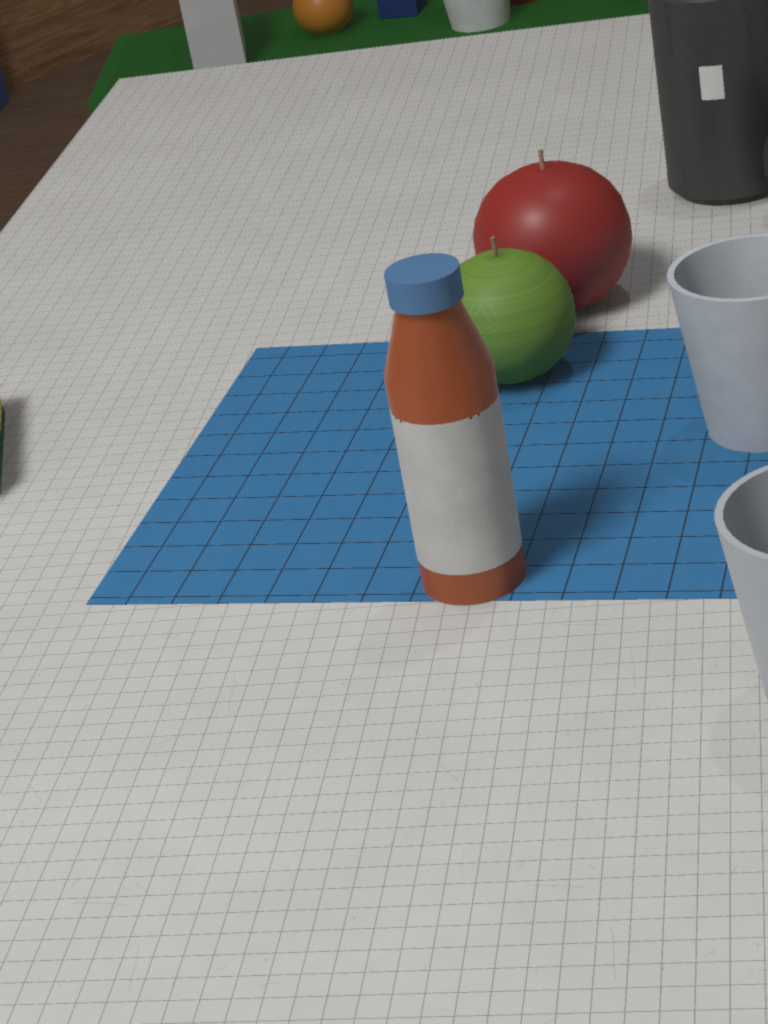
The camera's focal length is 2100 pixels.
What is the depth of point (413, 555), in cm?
91.5
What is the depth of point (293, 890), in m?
0.728
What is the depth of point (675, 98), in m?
1.183
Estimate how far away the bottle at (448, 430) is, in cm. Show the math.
Real span ≈ 14.7 cm
Edges: (419, 254), (477, 603)
Span in pixels = √((477 − 419)² + (603 − 254)²) = 354 px
Distance from the camera = focal length × real span / span in pixels = 2100 × 14.7 / 354 = 87.2 cm
